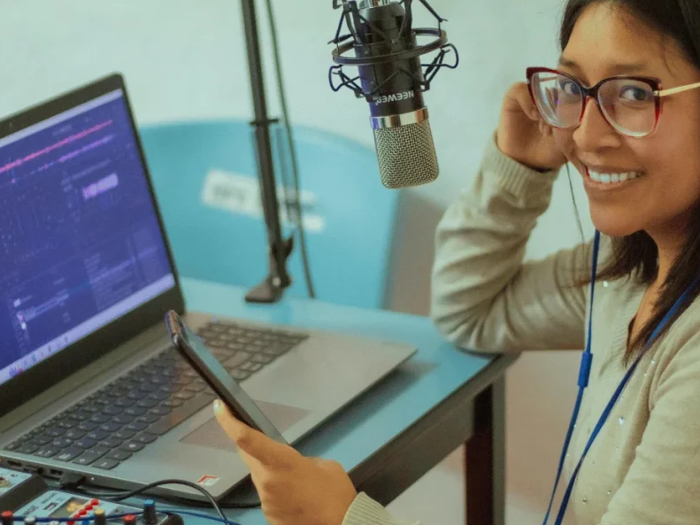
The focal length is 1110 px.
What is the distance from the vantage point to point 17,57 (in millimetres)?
2251

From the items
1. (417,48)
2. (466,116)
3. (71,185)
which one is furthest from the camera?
(466,116)

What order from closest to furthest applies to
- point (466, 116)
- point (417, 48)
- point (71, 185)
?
point (417, 48), point (71, 185), point (466, 116)

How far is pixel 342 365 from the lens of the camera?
1.38 meters

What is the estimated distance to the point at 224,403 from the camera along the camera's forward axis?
3.46 ft

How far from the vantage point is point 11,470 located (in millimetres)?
1140

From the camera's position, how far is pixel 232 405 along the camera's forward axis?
1048 millimetres

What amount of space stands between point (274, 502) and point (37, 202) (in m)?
0.52

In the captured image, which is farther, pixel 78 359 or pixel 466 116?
pixel 466 116

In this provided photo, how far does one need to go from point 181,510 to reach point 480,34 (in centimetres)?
90

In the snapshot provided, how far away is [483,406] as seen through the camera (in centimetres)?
144

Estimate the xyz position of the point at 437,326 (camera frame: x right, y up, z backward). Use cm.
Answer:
(12, -9, -149)

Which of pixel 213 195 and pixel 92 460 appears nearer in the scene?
pixel 92 460

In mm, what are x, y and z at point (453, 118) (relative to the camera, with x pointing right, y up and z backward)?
(164, 229, -1766)

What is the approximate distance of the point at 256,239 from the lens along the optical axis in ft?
6.33

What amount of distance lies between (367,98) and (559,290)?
1.48 ft

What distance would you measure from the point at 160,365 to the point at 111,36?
928 mm

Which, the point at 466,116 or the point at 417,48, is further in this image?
the point at 466,116

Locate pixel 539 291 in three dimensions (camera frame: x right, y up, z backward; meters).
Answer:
(0.25, -0.04, -1.46)

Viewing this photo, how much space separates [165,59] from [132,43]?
0.26 feet

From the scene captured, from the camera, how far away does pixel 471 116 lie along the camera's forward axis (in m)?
1.75

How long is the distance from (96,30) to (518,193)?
105 centimetres

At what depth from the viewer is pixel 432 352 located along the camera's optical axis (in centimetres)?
146
